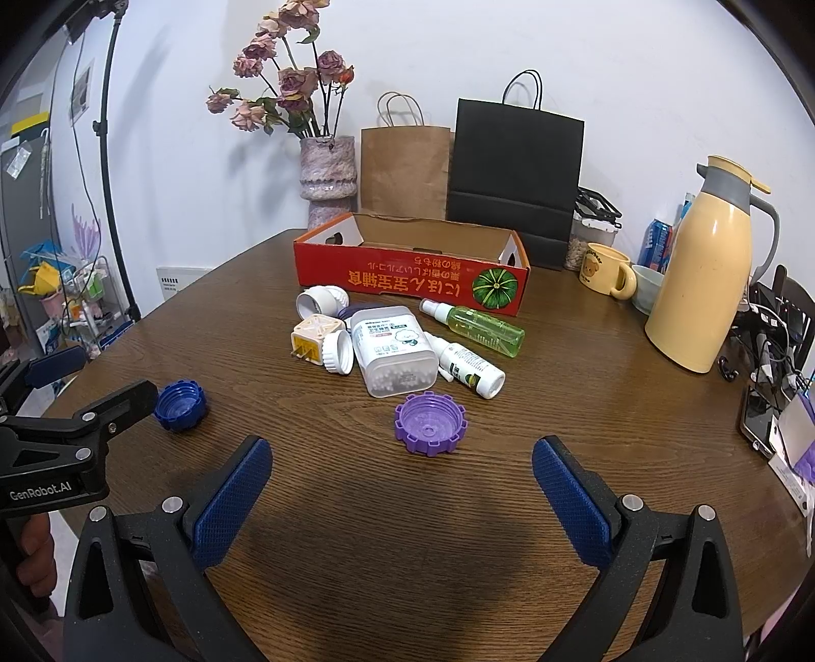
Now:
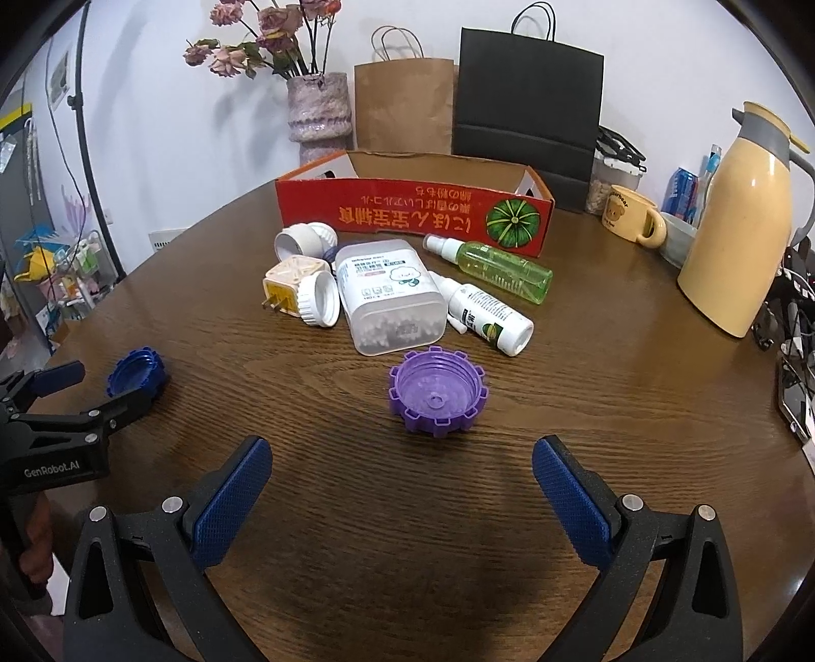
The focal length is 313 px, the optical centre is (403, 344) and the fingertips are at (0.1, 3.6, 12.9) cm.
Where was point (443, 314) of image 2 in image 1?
[435, 367]
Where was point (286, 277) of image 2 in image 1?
[311, 333]
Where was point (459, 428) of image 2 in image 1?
[445, 449]
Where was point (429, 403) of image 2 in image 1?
[423, 432]
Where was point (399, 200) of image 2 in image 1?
[400, 268]
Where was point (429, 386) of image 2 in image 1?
[423, 420]
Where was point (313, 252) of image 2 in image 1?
[329, 311]
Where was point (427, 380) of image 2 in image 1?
[422, 416]
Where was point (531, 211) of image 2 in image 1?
[510, 278]
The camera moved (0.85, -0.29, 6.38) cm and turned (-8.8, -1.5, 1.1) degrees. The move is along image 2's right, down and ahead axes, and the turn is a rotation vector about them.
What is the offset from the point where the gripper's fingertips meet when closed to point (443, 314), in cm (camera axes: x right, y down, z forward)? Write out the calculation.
In image 1: (435, 367)
Lens distortion: small
Corrected for the turn = (435, 367) rotated by (8.8, 1.5, -1.1) degrees = (443, 318)
Shift in y = 318 - 314 = 4 px, too small to triangulate
Depth by eye ≈ 20.1 cm
Right of the camera = (x - centre x) × depth / focal length = (443 - 403) × 20.1 / 313 = 2.6 cm
Down from the camera = (y - centre y) × depth / focal length = (314 - 344) × 20.1 / 313 = -1.9 cm
Offset = (right, down, depth) - fingertips = (2.6, -1.9, 20.1) - (0.1, 3.6, 12.9) = (2.5, -5.5, 7.2) cm
Would the fingertips close on that exact spot? no
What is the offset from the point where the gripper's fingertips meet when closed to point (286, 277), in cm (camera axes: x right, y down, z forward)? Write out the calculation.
In image 1: (311, 333)
Lens distortion: too large to triangulate
Depth by eye ≈ 22.4 cm
Right of the camera ≈ -8.9 cm
Down from the camera ≈ -5.1 cm
Offset = (right, down, depth) - fingertips = (-8.9, -5.1, 22.4) - (0.1, 3.6, 12.9) = (-9.0, -8.7, 9.5) cm
Would the fingertips close on that exact spot? no
